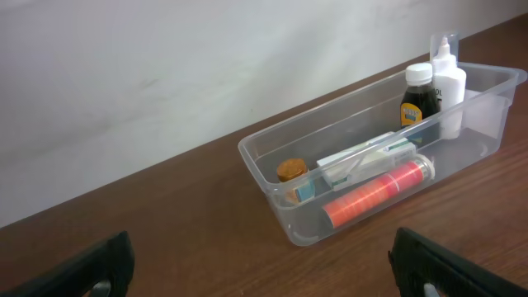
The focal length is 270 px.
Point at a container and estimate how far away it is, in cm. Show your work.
Position in the image: (352, 119)
Edges: (370, 85), (419, 190)
Size in the image = sqrt((419 - 370)^2 + (190 - 85)^2) = 116 px
True size ≈ 15.8 cm
Distance from the camera = focal length * true size / size in the image = 270 * 15.8 / 116 = 36.8 cm
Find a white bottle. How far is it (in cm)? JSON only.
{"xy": [448, 74], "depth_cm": 34.3}
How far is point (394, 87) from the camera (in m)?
0.392
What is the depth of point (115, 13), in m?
0.491
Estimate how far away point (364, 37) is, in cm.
64.7
